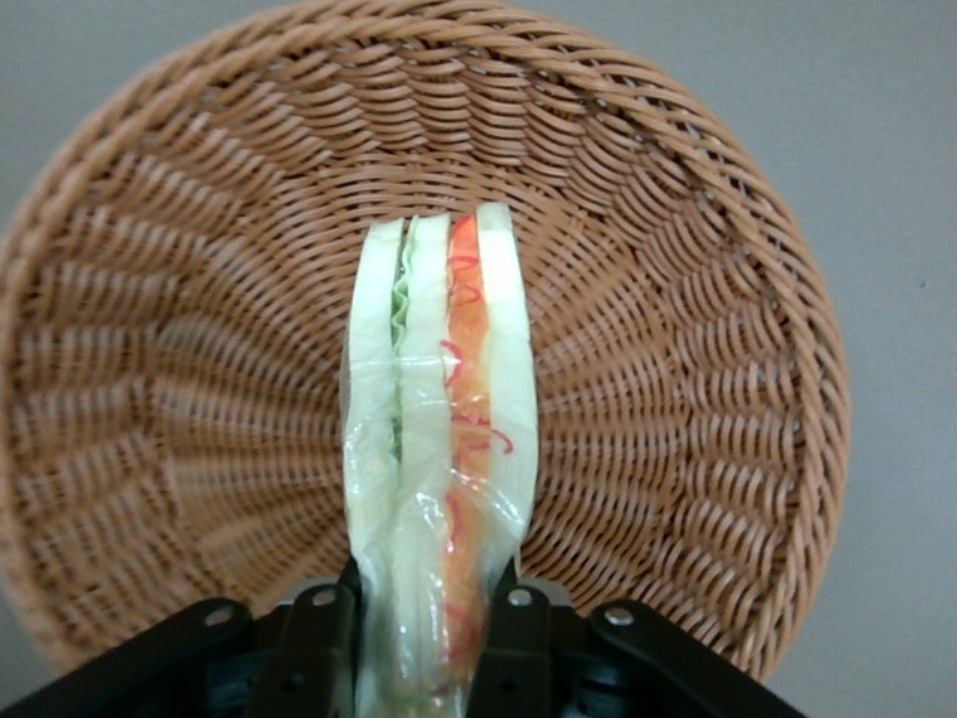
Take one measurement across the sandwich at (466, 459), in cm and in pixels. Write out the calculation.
Actual size ~ 4.7 cm
Edge pixels: (344, 459), (537, 459)
Size in the image = 537 - 344 = 193 px
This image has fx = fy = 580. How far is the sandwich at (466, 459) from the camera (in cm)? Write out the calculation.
Distance = focal length * actual size / size in the image = 580 * 4.7 / 193 = 14.1 cm
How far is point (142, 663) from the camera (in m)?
0.096
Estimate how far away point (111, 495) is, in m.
0.225
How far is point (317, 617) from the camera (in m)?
0.111
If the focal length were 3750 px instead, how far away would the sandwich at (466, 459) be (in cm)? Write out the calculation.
Distance = focal length * actual size / size in the image = 3750 * 4.7 / 193 = 91.3 cm
